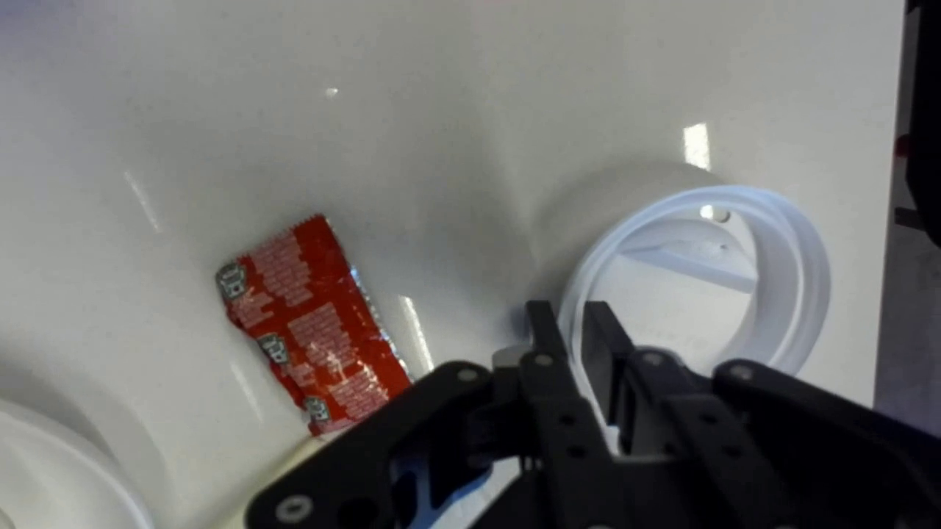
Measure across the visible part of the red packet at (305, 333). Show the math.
Actual span ~ 3.2 cm
Edges: (266, 356), (368, 299)
Apparent span = sqrt((368 - 266)**2 + (356 - 299)**2) = 117 px
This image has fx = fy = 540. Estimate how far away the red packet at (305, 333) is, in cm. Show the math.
Depth = focal length * actual span / apparent span = 540 * 3.2 / 117 = 14.8 cm
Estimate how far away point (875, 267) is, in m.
0.195
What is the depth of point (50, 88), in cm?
12.8
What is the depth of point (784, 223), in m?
0.169
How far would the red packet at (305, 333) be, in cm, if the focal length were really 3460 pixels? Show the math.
Depth = focal length * actual span / apparent span = 3460 * 3.2 / 117 = 94.6 cm
